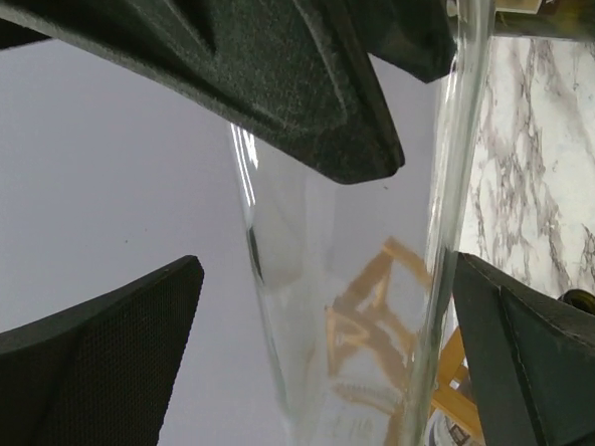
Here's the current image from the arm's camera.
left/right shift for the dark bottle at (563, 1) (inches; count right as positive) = +6.8
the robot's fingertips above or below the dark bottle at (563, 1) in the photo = below
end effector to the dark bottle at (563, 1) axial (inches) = 9.7
